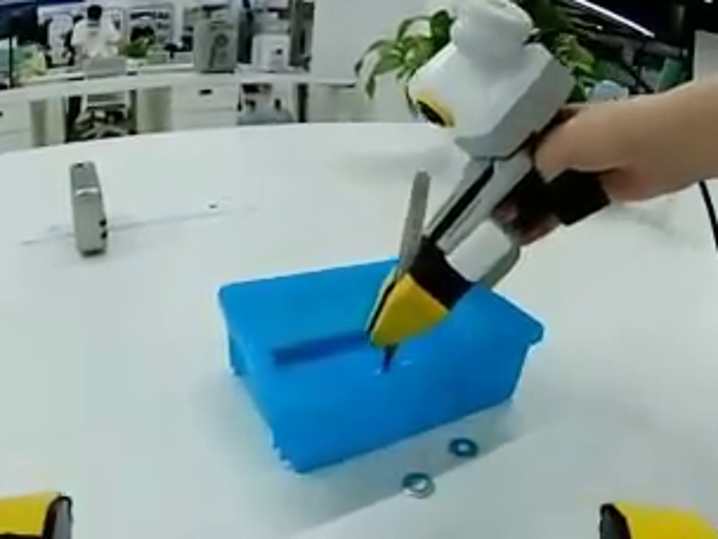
**How much distance separates the camera from the spot at <36, 511>? Reply in plain English.**
The estimated depth of the spot at <36, 511> from the camera is 3.2 inches.

**What's the as-the-crow-flies distance from the spot at <539, 225> to the spot at <140, 410>? Reply in plain English.**
A string stretched from the spot at <539, 225> to the spot at <140, 410> would measure 9.8 inches.

**What's the depth to the spot at <539, 225>? Reply in plain English.**
The camera sees the spot at <539, 225> at a depth of 10.1 inches.

**Which is the more faraway one, the spot at <426, 128> or the spot at <712, 419>? Reply in plain English.**
Between the spot at <712, 419> and the spot at <426, 128>, the one that lies farther from the camera is the spot at <426, 128>.

**I want to know how far the spot at <525, 478> is from the camera. Reply in plain English.**
The image puts the spot at <525, 478> at a depth of 9.5 inches.

**Tell me how far into the scene the spot at <253, 79> sits, measured from the camera. Reply in plain English.**
The range from the camera to the spot at <253, 79> is 100.6 inches.

**Give me the direct distance from the spot at <426, 128> to the spot at <712, 419>. Reply in plain English.**
The Euclidean distance from the spot at <426, 128> to the spot at <712, 419> measures 43.2 inches.

